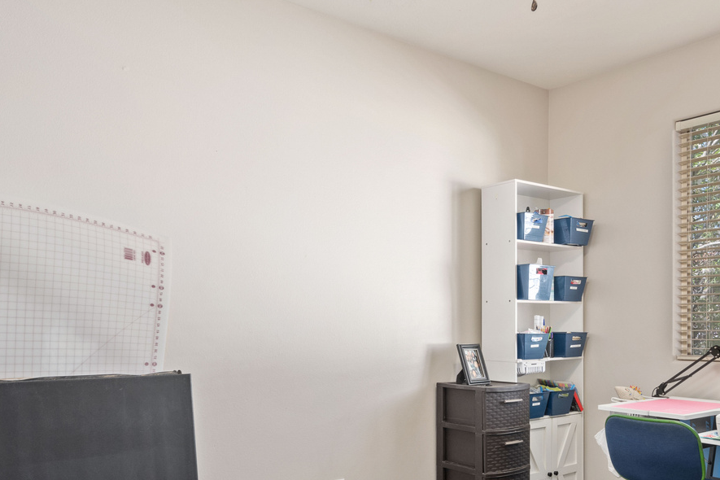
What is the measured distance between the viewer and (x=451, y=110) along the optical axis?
3904mm

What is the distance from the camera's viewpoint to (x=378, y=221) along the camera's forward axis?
3507 mm

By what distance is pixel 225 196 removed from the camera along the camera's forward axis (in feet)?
9.95

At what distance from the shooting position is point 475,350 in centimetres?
367

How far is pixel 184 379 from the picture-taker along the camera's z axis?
8.89ft

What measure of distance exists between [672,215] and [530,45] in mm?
1147

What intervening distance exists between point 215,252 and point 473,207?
158cm

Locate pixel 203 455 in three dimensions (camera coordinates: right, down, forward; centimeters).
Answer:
(-62, 88, 282)

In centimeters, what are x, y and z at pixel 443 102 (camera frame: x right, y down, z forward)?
(46, -71, 387)

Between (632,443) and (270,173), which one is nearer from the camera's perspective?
(632,443)

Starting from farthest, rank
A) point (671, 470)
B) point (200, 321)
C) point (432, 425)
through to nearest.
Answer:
point (432, 425), point (200, 321), point (671, 470)

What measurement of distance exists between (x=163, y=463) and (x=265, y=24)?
1.90 metres

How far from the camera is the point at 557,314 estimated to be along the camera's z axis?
4054 mm

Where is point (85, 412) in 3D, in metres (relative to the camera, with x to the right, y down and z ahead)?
(-0.94, 0.60, 2.43)

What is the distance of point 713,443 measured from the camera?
2.70 meters

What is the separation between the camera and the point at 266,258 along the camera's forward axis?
122 inches

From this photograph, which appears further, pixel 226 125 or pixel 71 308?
pixel 226 125

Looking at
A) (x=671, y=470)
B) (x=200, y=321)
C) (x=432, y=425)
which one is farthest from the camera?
(x=432, y=425)

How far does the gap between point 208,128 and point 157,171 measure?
30 cm

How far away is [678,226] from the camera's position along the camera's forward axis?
11.9 feet

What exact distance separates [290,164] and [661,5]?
1.81 meters

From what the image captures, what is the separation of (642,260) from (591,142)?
783mm

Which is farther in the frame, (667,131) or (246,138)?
(667,131)
